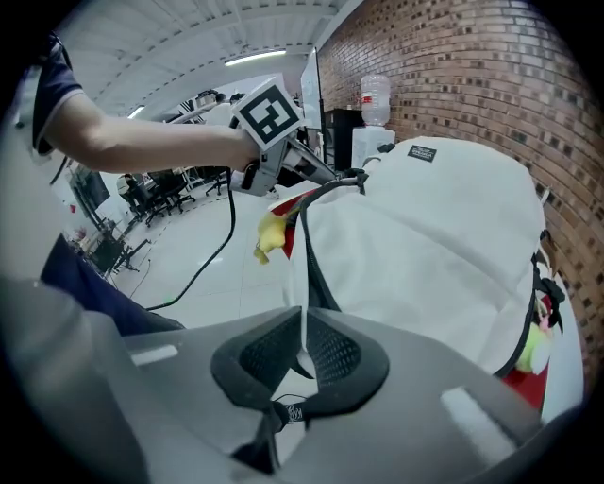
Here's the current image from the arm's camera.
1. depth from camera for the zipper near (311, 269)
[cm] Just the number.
14.1
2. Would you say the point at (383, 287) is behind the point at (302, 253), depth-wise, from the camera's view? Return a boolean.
False
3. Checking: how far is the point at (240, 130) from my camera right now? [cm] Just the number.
14.9
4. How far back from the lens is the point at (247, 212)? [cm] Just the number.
178.7
